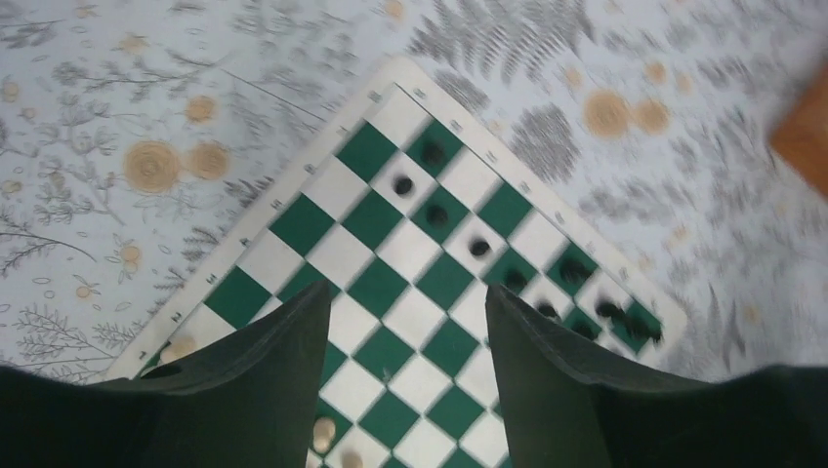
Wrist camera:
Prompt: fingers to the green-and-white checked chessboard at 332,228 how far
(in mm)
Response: 182 mm

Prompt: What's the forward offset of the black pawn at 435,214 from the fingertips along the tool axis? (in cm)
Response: 14.3 cm

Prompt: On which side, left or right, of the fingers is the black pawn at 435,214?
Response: right

